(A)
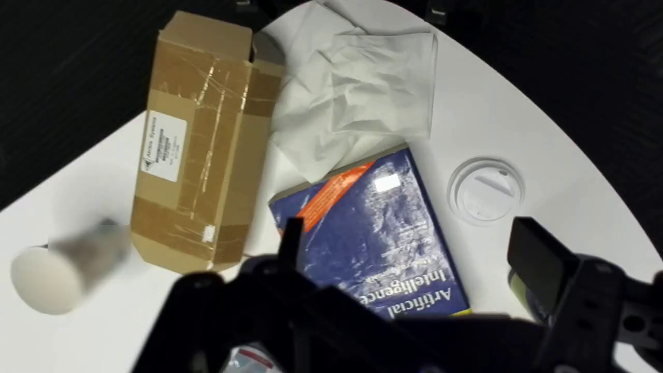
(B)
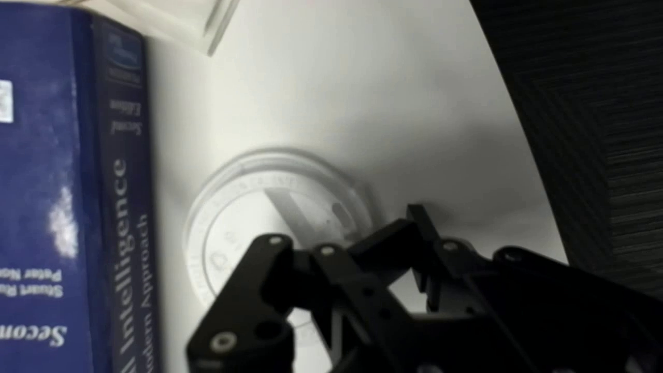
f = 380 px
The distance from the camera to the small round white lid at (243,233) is 0.17 m.
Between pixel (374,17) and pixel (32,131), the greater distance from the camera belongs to pixel (374,17).
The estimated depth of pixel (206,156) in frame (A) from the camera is 0.44 m.
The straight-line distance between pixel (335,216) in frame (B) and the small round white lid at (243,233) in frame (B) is 0.04 m.
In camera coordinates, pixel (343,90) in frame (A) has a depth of 0.46 m.
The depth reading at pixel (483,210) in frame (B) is 0.18 m.
